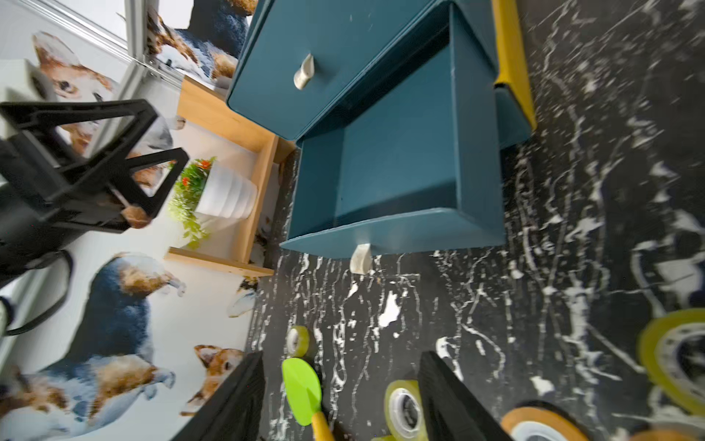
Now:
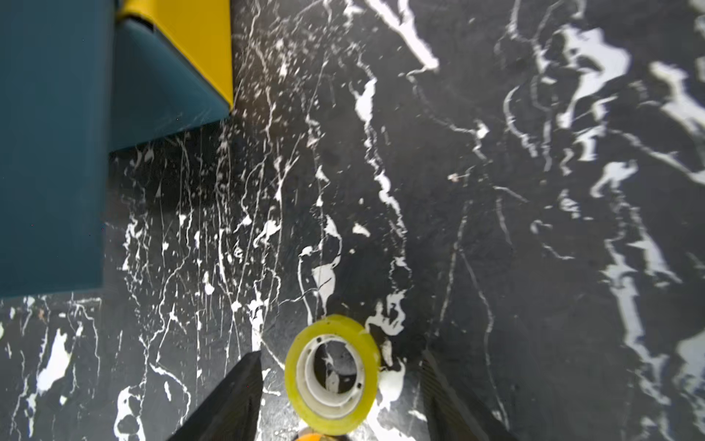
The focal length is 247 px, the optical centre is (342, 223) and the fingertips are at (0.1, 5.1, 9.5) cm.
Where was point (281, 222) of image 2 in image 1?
[603, 219]
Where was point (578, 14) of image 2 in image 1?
out of view
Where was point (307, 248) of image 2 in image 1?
[646, 243]
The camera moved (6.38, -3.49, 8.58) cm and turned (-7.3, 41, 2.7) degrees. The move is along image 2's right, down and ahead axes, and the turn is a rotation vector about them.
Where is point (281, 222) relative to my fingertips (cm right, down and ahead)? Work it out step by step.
Same point in image 1: (603, 219)
Lens distortion: small
Corrected for the turn = (603, 219) rotated by (7.3, -41, -2.7) degrees = (366, 187)
Shift in x = 366 - 281 = 85 px
Pixels from centre = 366 - 342 = 24 px
Depth = (focal length * move right - pixels from centre * move ahead) / shift = (247 * 6.38 - 24 * 8.58) / 85 = (1575.86 - 205.92) / 85 = 1369.94 / 85 = 16.1 cm
Right of the camera = (x - centre x) * depth / focal length = (281 - 342) * 16.1 / 247 = -4.0 cm
Down from the camera = (y - centre y) * depth / focal length = (222 - 223) * 16.1 / 247 = -0.1 cm
Offset = (right, down, depth) - fingertips = (-4.0, -0.1, 16.1) - (0.1, 5.1, 9.5) = (-4.1, -5.2, 6.6) cm
Between the fingers? no
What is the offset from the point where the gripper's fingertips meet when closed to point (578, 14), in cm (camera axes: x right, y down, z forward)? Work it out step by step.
Same point in image 1: out of view, so can't triangulate
Depth ≈ 14.1 cm
Right of the camera ≈ 13.6 cm
Down from the camera ≈ -11.1 cm
Offset = (right, down, depth) - fingertips = (13.6, -11.1, 14.1) - (0.1, 5.1, 9.5) = (13.5, -16.2, 4.6) cm
Between the fingers? no
